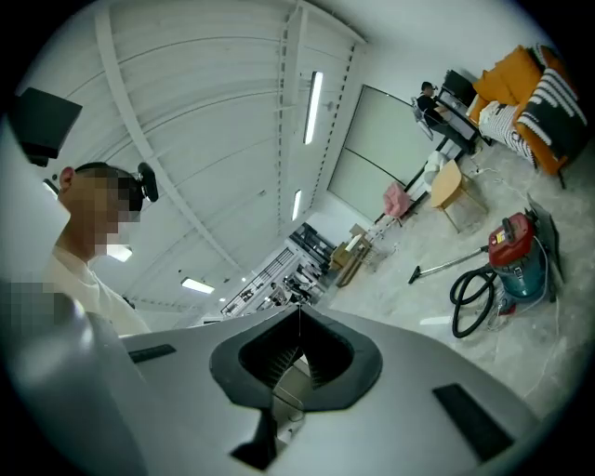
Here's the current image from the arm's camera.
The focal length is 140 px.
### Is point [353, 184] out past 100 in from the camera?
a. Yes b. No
a

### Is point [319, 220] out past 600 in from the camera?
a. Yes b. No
b

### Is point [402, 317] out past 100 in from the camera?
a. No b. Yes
a

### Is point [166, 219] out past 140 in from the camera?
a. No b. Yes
a

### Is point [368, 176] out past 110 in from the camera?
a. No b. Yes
b

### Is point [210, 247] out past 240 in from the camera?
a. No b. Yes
a

